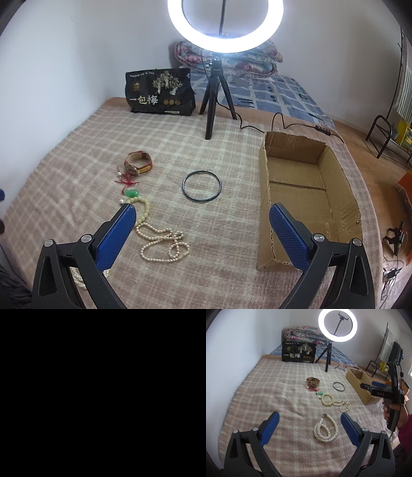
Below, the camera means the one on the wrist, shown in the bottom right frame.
[request] Compare the depth of point 299,421 and the bed at 278,381. Which is farther?
[reply] the bed at 278,381
[request] Not the pixel distance, the real one: how far is the bed at 278,381 from point 321,419?
[reply] about 25.2 cm
[request] In this image, which is closer: point 333,362 or point 262,390?
[reply] point 262,390
[request] Could you estimate how far point 274,437 is from the camera?
[reply] about 18.3 cm
[request] Check whether the distance from the camera to point 321,419 exceeds 40 cm.
[reply] no
[request] please estimate depth for point 366,375
[reply] about 47.2 cm
